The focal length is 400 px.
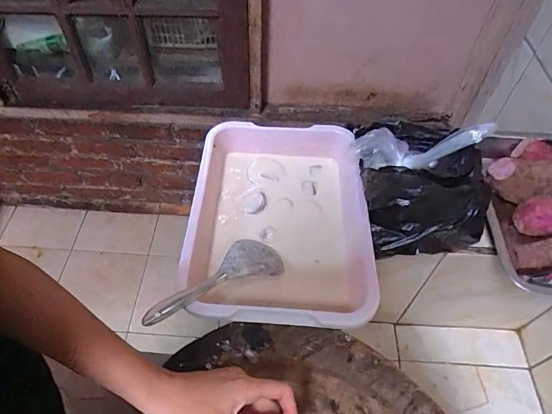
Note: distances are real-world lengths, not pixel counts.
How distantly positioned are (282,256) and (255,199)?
4.03 inches

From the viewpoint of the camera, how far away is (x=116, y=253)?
56.10 inches

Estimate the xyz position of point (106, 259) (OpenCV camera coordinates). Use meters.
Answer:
(-0.620, 0.191, 1.420)

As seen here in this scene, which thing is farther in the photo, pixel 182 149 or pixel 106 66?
pixel 182 149

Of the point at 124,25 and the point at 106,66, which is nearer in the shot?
the point at 124,25

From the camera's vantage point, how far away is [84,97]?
3.854 feet

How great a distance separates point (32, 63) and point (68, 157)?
0.310m

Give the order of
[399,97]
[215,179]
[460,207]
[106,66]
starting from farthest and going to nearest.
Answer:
[399,97] → [106,66] → [215,179] → [460,207]

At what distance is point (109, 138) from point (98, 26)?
33.3 centimetres

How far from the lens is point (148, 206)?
4.860ft

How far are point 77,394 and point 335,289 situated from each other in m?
0.348

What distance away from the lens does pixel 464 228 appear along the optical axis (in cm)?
55.0

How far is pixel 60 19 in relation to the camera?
98.7 cm

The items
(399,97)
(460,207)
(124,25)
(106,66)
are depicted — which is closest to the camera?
(460,207)

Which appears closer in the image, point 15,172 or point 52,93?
point 52,93

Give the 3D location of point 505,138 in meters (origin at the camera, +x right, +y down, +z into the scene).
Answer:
(0.371, -0.112, 0.675)

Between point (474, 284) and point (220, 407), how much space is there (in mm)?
508

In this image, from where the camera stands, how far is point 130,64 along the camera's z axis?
3.622ft

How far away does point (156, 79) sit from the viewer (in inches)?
44.67

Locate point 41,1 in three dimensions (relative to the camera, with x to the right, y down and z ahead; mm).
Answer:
(-578, -506, 947)

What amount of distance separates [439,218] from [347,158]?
18.5cm

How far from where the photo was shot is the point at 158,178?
1362mm

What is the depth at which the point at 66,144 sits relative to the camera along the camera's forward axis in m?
1.236
